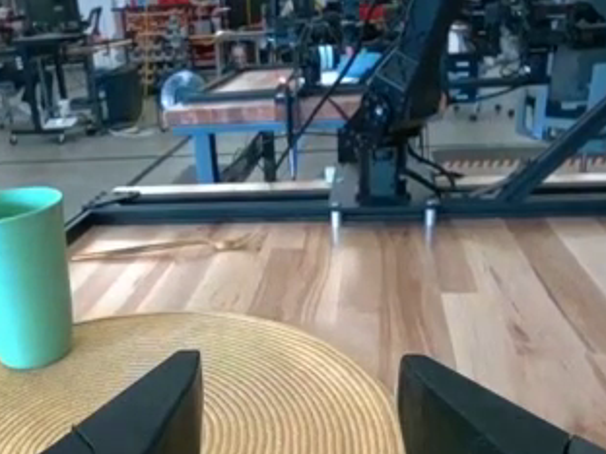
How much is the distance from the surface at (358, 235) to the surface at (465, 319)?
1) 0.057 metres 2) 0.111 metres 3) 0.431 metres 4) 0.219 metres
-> 4)
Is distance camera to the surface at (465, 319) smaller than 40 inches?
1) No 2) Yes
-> 2)
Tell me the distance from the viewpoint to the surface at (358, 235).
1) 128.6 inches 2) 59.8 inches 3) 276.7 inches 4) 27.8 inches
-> 4)
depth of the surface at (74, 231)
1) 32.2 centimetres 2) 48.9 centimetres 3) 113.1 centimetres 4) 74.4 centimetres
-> 4)
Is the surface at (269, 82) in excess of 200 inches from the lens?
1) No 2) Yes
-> 1)
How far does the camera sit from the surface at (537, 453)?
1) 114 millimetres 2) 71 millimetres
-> 2)
